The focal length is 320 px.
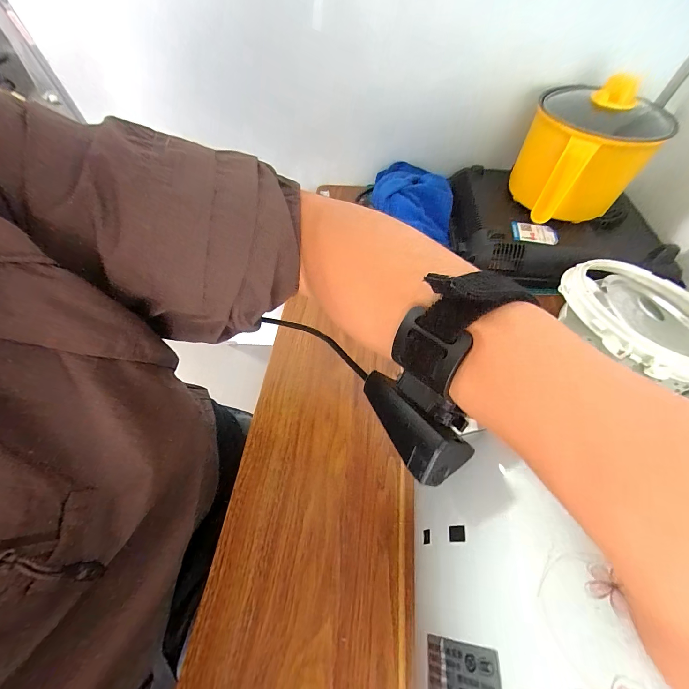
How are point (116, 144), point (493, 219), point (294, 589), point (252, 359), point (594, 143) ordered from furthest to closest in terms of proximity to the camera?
point (252, 359)
point (493, 219)
point (594, 143)
point (294, 589)
point (116, 144)

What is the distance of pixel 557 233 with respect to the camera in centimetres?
48.5

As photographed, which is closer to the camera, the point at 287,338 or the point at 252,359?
the point at 287,338

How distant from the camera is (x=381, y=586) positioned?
28.0 cm

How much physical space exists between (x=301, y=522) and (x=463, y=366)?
257 millimetres

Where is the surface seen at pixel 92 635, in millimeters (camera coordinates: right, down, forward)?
(-156, 180, 195)

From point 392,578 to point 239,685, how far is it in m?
0.142

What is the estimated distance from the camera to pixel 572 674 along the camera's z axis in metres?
0.115

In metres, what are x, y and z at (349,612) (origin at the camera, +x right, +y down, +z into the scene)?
(0.004, 0.232, 0.270)

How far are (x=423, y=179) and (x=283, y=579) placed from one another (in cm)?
57.3

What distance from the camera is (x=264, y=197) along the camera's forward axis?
20.0cm

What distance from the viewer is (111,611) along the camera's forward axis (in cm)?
20.8

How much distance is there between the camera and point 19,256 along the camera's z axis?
0.150 metres

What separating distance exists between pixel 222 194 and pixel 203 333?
107mm

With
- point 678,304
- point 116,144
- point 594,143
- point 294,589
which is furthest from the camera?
point 678,304

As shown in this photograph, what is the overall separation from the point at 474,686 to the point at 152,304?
0.898ft

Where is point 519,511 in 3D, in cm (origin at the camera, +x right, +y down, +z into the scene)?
(8.5, 8.1, 15.1)

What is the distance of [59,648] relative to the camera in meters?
0.181

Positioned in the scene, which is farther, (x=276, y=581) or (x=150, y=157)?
(x=276, y=581)

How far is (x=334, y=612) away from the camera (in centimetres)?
27.0

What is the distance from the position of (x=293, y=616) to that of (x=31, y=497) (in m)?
0.218

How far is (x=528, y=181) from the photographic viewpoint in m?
0.495

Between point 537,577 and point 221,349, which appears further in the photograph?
point 221,349
